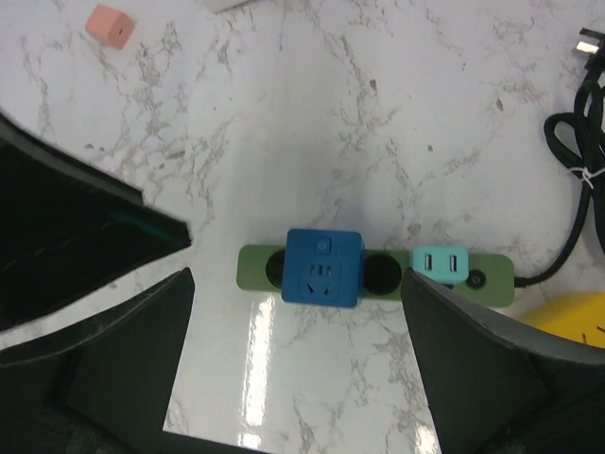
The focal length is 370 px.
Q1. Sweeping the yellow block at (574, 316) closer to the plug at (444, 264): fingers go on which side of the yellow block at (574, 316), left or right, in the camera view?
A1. right

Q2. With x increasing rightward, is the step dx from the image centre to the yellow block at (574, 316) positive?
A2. yes

